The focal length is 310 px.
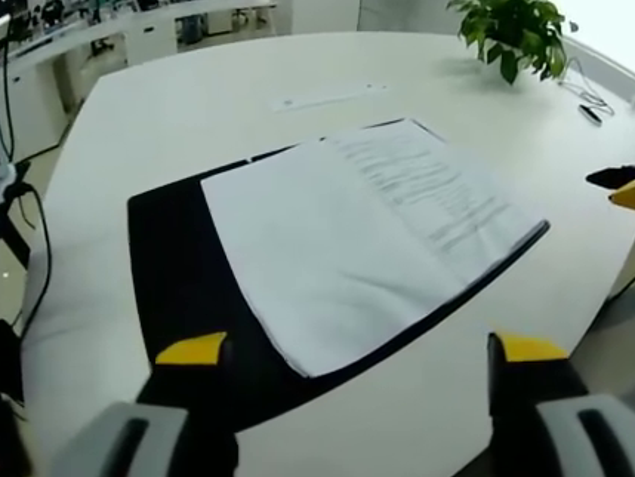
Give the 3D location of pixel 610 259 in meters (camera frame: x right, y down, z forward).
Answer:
(0.411, 0.050, 0.298)

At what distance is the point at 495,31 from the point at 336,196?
2.465 feet

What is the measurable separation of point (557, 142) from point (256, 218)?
2.085 feet

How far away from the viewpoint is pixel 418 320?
0.262 m

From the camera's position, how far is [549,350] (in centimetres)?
7.5

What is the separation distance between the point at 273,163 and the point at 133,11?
3.330 meters

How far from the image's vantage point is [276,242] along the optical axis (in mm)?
329

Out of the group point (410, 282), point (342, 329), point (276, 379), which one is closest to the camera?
point (276, 379)

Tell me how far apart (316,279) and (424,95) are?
53.2 centimetres

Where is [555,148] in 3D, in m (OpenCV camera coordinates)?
(0.496, -0.175, 0.493)

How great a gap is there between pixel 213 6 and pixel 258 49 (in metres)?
1.654

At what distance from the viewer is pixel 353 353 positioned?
24.8cm

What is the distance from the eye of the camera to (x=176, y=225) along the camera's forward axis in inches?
13.62

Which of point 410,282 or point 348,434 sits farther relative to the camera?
point 410,282

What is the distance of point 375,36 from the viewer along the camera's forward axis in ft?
3.378

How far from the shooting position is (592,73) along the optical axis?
1336 millimetres

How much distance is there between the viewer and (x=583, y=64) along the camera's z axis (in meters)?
1.367

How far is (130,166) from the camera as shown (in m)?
0.423

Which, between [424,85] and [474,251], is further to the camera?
[424,85]

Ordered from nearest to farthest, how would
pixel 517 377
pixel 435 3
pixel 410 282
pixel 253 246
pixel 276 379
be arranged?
pixel 517 377, pixel 276 379, pixel 410 282, pixel 253 246, pixel 435 3

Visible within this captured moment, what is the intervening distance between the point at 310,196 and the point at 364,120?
0.229 m

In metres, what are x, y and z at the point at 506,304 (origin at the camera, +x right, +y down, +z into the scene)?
(0.191, 0.074, 0.274)

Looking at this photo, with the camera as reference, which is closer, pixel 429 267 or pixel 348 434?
pixel 348 434
